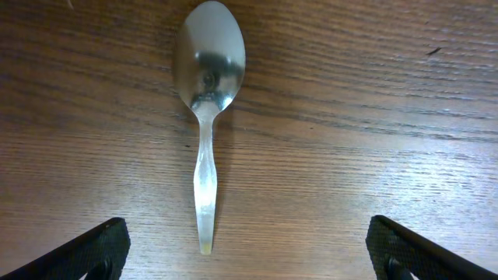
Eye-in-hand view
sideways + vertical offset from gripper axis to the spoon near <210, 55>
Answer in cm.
Go 1.3 cm to the left and 6.0 cm up.

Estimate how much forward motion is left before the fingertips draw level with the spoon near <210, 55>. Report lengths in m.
About 0.025 m along the axis.

